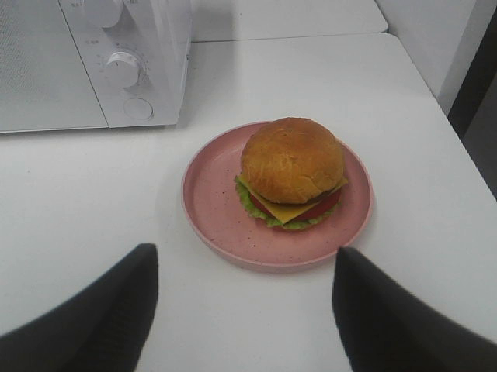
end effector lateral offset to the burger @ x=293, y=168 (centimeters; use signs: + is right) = +4.0
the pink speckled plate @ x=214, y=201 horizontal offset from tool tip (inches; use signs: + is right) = -1.4
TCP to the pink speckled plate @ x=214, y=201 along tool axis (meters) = 0.300
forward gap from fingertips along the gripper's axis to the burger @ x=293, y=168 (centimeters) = 22.9
